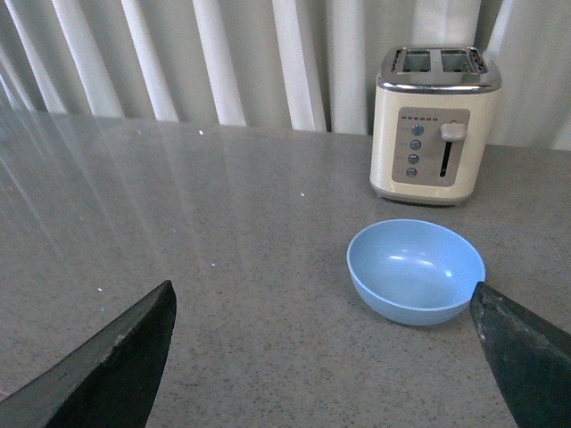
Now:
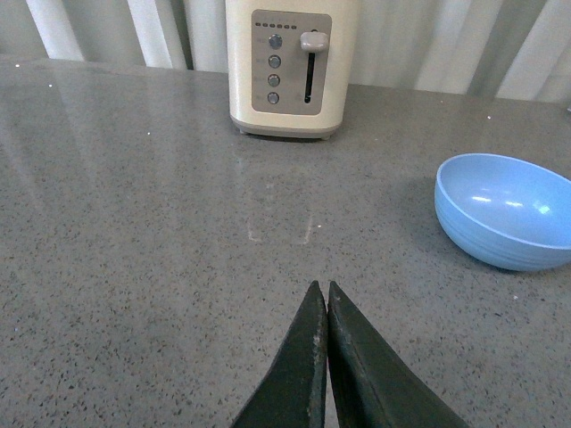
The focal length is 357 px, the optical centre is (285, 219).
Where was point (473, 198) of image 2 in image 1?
out of view
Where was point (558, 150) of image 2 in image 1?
out of view
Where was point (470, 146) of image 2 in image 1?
out of view
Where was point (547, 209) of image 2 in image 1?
out of view
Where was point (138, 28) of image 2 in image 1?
[292, 102]
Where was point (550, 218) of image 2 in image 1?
out of view
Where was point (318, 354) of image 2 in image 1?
on the gripper
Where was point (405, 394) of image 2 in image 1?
on the gripper
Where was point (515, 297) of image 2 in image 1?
out of view
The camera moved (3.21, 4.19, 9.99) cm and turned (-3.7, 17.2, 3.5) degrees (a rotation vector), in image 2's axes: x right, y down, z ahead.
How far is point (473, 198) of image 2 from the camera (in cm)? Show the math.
Same point in image 1: out of view, so can't triangulate
Depth by eye ≈ 37.6 cm
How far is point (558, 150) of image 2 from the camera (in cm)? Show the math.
Same point in image 1: out of view, so can't triangulate
Depth by eye ≈ 53.4 cm
